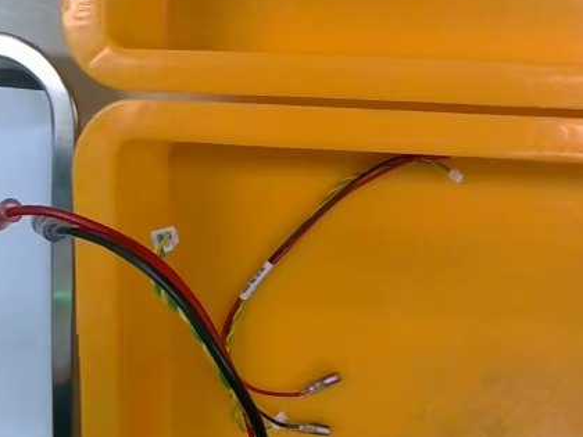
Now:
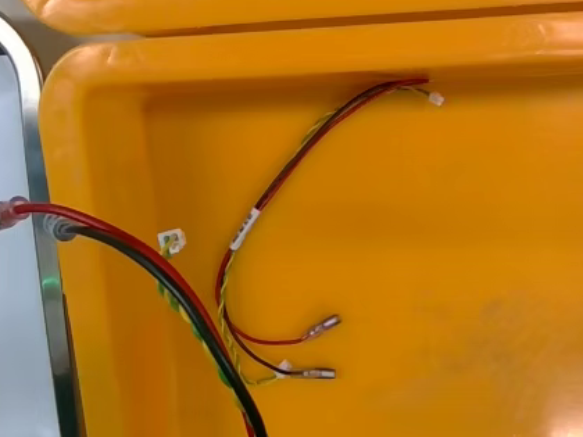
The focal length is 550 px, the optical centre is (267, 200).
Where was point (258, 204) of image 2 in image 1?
[272, 258]
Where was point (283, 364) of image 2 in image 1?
[280, 416]
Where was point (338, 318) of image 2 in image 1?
[338, 376]
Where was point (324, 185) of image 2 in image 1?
[337, 245]
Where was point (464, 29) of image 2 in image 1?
[491, 124]
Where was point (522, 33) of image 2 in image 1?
[547, 134]
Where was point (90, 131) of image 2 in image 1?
[121, 180]
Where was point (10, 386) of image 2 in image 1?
[7, 409]
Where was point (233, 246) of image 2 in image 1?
[243, 296]
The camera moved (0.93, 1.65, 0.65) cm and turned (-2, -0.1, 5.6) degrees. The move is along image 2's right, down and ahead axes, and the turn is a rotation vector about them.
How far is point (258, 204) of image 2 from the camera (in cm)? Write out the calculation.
Match in image 1: (272, 258)
Lens distortion: small
Without the rotation = (272, 258) rotated by (2, 0.1, -5.6) degrees = (278, 238)
Shift in y = 238 − 204 = 34 px
Pixels from centre = 238 − 200 = 38 px
Depth = (focal length × move down − pixels from centre × move ahead) / shift = (550 × 1.65 − 38 × 0.65) / 34 = (907.5 − 24.7) / 34 = 882.8 / 34 = 26.0 cm
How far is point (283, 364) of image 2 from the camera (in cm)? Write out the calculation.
Match in image 1: (280, 416)
Lens distortion: small
Without the rotation = (280, 416) rotated by (2, 0.1, -5.6) degrees = (301, 392)
Shift in y = 392 − 364 = 28 px
Pixels from centre = 392 − 200 = 192 px
Depth = (focal length × move down − pixels from centre × move ahead) / shift = (550 × 1.65 − 192 × 0.65) / 28 = (907.5 − 124.8) / 28 = 782.7 / 28 = 28.0 cm
